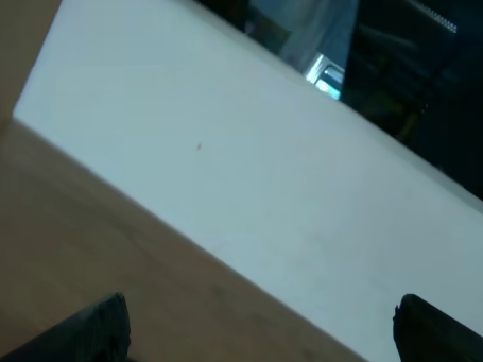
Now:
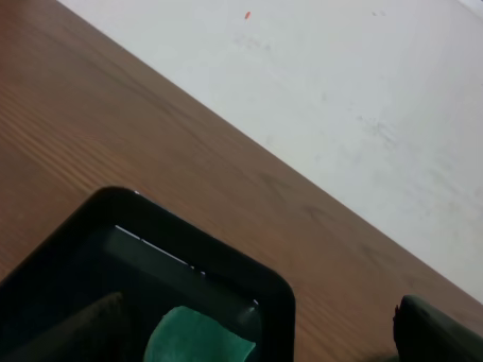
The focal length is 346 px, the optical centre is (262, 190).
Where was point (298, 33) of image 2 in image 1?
[241, 161]
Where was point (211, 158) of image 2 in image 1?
[161, 274]
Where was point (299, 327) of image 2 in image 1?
out of view
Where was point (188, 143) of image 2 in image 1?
[140, 262]
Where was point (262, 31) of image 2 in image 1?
[210, 159]
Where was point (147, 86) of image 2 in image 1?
[106, 206]
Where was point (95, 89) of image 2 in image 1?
[56, 216]
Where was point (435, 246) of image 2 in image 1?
[377, 344]
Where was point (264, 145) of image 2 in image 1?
[215, 254]
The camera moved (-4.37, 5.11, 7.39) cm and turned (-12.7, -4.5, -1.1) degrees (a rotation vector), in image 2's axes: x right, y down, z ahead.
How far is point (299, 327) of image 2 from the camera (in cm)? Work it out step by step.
In image 1: out of view, so can't triangulate
Estimated depth ≈ 34.2 cm
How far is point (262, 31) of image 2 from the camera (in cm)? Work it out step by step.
In image 1: (210, 159)
Lens distortion: small
Without the rotation = (210, 159) rotated by (12.7, 4.5, 1.1) degrees = (237, 79)
Parallax in y = 79 - 31 = 48 px
Pixels from centre = 79 - 190 = -111 px
Depth = (focal length · move down - pixels from centre · move ahead) / parallax = (346 · 5.11 - (-111) · 7.39) / 48 = (1768.06 - (-820.29)) / 48 = 2588.35 / 48 = 53.9 cm
